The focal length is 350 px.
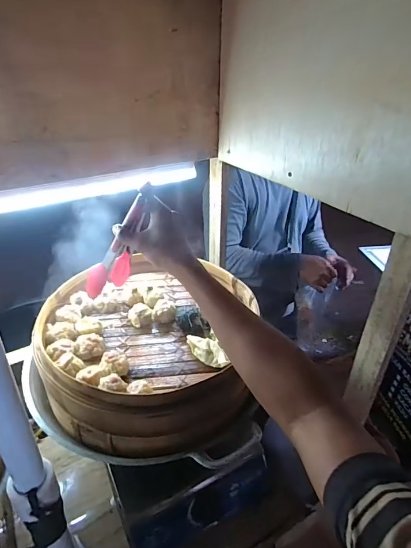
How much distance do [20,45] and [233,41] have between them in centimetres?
34.9

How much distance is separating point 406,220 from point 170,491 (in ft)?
1.888

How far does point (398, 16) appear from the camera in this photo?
0.383m

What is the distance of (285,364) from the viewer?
1.316 feet

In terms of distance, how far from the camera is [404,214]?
0.437 m

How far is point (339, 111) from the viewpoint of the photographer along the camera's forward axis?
0.475 metres

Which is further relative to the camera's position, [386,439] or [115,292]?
[386,439]

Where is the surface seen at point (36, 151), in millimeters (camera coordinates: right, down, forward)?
(-286, -207, 587)

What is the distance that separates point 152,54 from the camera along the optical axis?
0.620 meters

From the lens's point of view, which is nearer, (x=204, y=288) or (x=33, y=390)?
(x=204, y=288)

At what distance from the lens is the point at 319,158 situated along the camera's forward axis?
1.725 feet

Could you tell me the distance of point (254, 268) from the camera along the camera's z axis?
1079 millimetres

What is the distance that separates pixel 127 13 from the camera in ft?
1.892

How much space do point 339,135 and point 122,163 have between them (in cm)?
39.8

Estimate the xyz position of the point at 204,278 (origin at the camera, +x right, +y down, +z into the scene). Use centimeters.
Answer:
(-0.1, 0.6, 48.2)

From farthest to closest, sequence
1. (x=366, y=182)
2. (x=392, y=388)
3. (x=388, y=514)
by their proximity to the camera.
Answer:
1. (x=392, y=388)
2. (x=366, y=182)
3. (x=388, y=514)

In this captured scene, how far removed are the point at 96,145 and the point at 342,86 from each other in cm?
42.4

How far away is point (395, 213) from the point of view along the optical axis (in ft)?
1.471

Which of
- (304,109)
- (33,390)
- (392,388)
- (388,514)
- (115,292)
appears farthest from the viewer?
(392,388)

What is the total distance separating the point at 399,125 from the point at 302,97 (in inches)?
6.67

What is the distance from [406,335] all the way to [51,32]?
1.351 m

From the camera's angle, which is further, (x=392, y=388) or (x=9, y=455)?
(x=392, y=388)

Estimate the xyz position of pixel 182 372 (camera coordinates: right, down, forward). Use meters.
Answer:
(-0.038, 0.162, 0.568)
